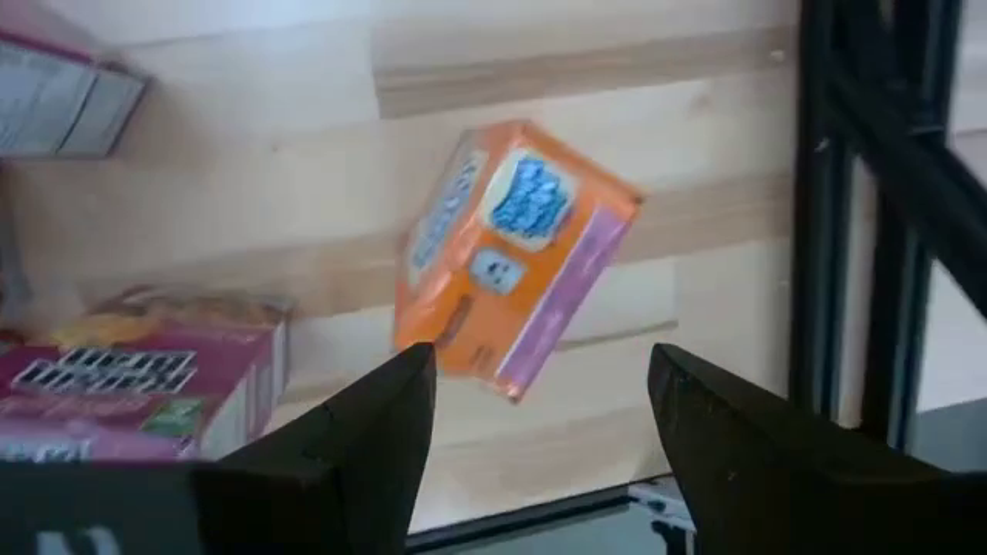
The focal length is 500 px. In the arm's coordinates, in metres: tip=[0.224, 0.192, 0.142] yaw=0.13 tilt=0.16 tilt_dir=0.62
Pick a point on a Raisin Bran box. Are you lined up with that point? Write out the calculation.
Raisin Bran box: at (151, 383)
Spot straight below the gripper: (521, 320)
Gap right in the image: about -0.116 m
Gap up in the image: about -0.030 m
Image right, in the arm's axes = (cos(yaw), sin(yaw)) = (cos(0.13), sin(0.13)) = (0.992, 0.130)
Image up, in the arm's axes = (-sin(yaw), cos(yaw)) = (-0.130, 0.992)
Move = gap right * image right + gap up * image up = -0.116 * (0.992, 0.130) + (-0.030) * (-0.130, 0.992) = (-0.111, -0.045) m
New position = tip + move = (0.224, 0.192) + (-0.111, -0.045) = (0.113, 0.147) m
Distance to move = sqrt((-0.111)^2 + (-0.045)^2) = 0.120 m
Lined up (within 0.02 m)? 0.120 >= 0.02, so no
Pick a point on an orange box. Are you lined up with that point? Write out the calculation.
Orange box: at (509, 247)
Spot straight below the gripper: (521, 320)
Gap right in the image: about -0.003 m
Gap up in the image: about 0.020 m
Image right, in the arm's axes = (cos(yaw), sin(yaw)) = (cos(0.13), sin(0.13)) = (0.992, 0.130)
Image up, in the arm's axes = (-sin(yaw), cos(yaw)) = (-0.130, 0.992)
Move = gap right * image right + gap up * image up = -0.003 * (0.992, 0.130) + 0.020 * (-0.130, 0.992) = (-0.006, 0.019) m
New position = tip + move = (0.224, 0.192) + (-0.006, 0.019) = (0.218, 0.211) m
Distance to move = sqrt((-0.006)^2 + 0.019^2) = 0.01992 m
Lined up (within 0.02 m)? 0.01992 < 0.02, so yes
